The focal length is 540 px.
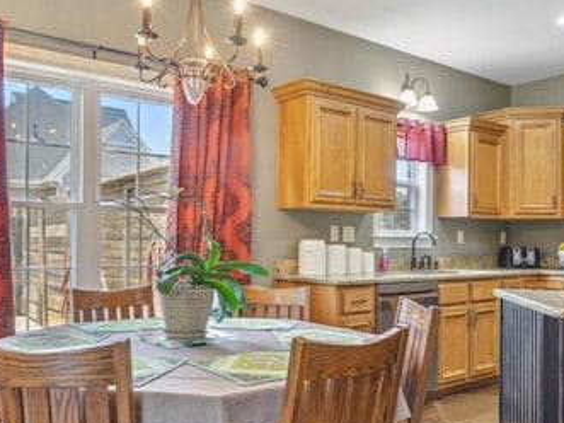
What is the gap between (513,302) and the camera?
8.55ft

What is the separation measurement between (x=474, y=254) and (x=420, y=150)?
132 centimetres

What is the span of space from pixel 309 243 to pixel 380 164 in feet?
2.80

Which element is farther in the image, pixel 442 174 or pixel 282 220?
pixel 442 174

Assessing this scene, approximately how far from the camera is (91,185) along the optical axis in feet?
10.5

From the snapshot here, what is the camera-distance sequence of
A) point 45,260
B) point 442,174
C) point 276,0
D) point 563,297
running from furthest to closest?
point 442,174
point 276,0
point 45,260
point 563,297

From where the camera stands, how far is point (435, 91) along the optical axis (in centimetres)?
524

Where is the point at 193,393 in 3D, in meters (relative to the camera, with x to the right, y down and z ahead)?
(-0.23, 0.47, 1.37)

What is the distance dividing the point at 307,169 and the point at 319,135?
0.83ft

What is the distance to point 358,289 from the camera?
3629 millimetres

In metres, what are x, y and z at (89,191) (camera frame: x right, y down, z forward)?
(-1.14, -0.11, 3.18)

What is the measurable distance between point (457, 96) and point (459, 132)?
0.61 m

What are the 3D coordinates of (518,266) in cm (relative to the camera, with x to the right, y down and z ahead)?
(235, 56, 549)

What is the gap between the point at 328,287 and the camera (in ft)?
11.7

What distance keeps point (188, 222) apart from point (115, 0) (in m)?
1.37

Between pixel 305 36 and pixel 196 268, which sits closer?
pixel 196 268

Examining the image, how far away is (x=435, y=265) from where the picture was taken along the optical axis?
503 cm

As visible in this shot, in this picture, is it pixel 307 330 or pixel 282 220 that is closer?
pixel 307 330

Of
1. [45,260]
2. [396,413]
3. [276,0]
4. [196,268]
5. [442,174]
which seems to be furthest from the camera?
[442,174]

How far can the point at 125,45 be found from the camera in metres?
3.24

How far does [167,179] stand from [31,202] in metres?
0.81

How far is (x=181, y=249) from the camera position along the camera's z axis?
326cm

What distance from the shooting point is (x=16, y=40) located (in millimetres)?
2858
